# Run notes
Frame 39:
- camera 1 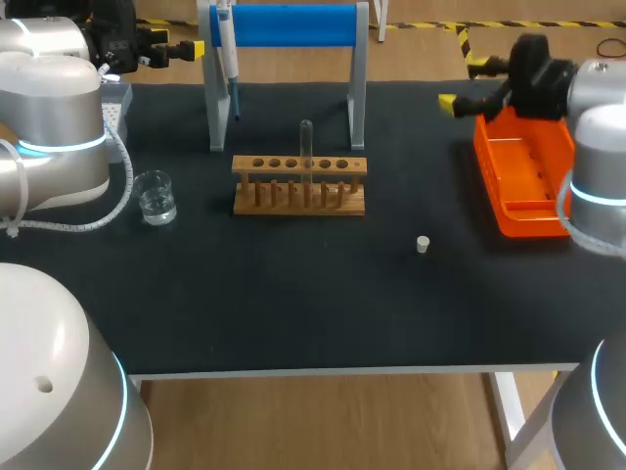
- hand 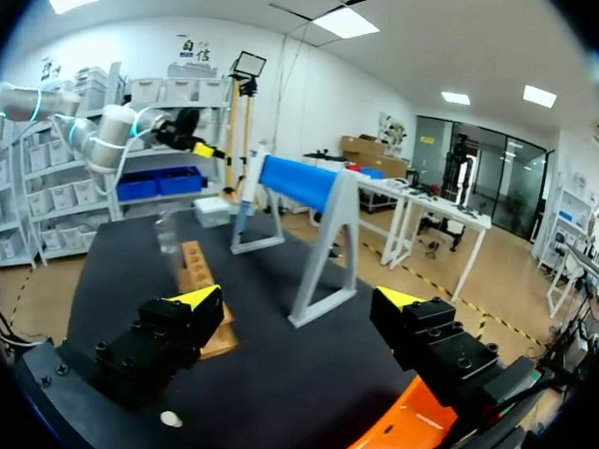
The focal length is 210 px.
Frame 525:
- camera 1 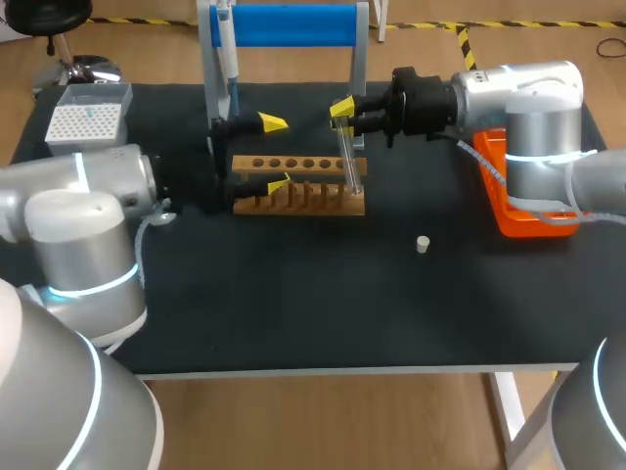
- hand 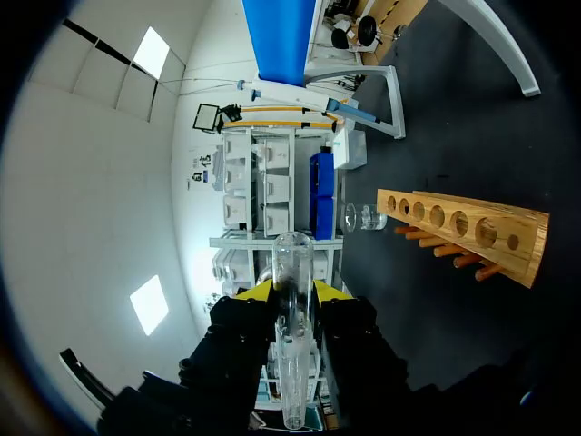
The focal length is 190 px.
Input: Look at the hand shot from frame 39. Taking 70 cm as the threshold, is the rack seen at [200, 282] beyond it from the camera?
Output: no
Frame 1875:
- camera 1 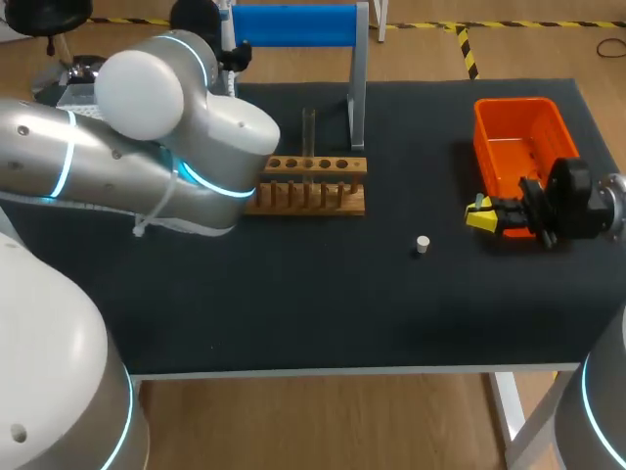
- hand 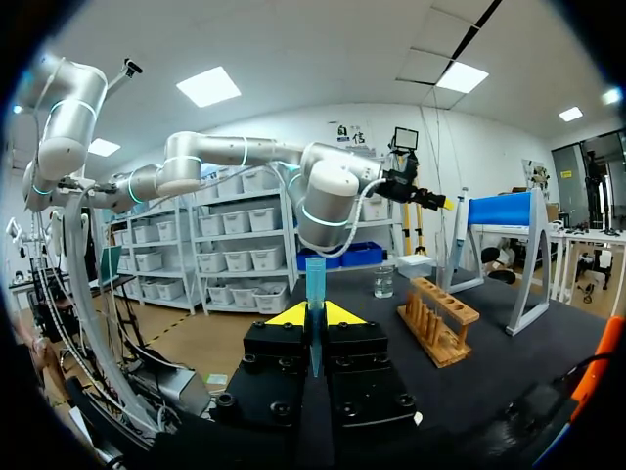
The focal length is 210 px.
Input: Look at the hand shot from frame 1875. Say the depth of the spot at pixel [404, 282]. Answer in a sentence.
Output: The photo places the spot at pixel [404, 282] at a depth of 68.0 cm.
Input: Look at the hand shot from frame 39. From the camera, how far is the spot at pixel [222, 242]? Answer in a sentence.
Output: The distance between the camera and the spot at pixel [222, 242] comes out to 60.0 cm.
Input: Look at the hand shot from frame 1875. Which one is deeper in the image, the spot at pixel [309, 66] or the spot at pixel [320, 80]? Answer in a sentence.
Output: From the camera's viewpoint, the farther of the spot at pixel [320, 80] and the spot at pixel [309, 66] is the spot at pixel [320, 80].
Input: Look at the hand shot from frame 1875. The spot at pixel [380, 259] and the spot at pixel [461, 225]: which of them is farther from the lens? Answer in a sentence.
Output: Seen from the camera, of the spot at pixel [380, 259] and the spot at pixel [461, 225] the further one is the spot at pixel [380, 259].
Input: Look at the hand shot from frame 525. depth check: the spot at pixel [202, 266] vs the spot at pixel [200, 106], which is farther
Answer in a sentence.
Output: Depth comparison of the spot at pixel [202, 266] and the spot at pixel [200, 106]: the farther is the spot at pixel [202, 266].
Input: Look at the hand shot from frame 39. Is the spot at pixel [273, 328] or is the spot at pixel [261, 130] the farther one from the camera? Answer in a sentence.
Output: Comparing the spot at pixel [273, 328] with the spot at pixel [261, 130], the object at greater depth is the spot at pixel [261, 130].
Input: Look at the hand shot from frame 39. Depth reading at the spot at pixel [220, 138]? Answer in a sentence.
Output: The spot at pixel [220, 138] appears at a camera distance of 208.0 cm.
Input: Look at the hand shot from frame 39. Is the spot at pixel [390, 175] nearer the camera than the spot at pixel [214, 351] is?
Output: no
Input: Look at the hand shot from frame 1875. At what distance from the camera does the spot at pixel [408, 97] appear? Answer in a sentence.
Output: From where the picture was taken, the spot at pixel [408, 97] is about 227.7 cm away.
